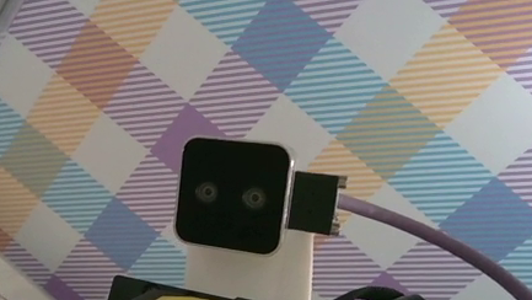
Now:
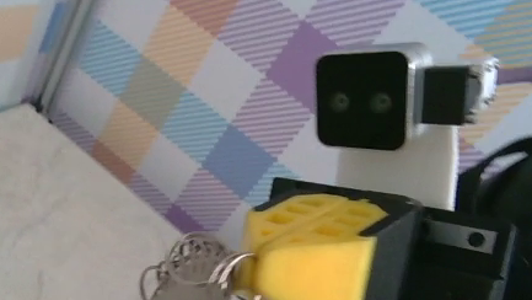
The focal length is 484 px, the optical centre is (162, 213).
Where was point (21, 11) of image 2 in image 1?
out of view
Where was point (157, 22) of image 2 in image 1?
[42, 90]
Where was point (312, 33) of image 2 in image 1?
[196, 116]
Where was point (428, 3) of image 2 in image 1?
[297, 100]
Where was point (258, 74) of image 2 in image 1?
[144, 149]
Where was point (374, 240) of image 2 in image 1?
moved
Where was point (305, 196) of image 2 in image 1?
moved
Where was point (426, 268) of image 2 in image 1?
out of view
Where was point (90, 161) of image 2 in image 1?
out of view
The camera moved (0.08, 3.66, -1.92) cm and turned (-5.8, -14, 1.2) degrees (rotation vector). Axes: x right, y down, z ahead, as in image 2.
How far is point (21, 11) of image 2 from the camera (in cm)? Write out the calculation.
In image 1: out of view, so can't triangulate
Depth ≈ 66.2 cm
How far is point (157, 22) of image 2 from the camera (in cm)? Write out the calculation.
In image 1: (42, 90)
Lens distortion: small
Corrected for the turn = (42, 90) rotated by (5.8, 14, -1.2) degrees = (158, 42)
Shift in y = 42 - 22 = 20 px
Pixels from centre = 42 - 213 = -171 px
Depth = (focal length * move down - pixels from centre * move ahead) / shift = (484 * 3.66 - (-171) * (-1.92)) / 20 = (1771.44 - 328.32) / 20 = 1443.12 / 20 = 72.2 cm
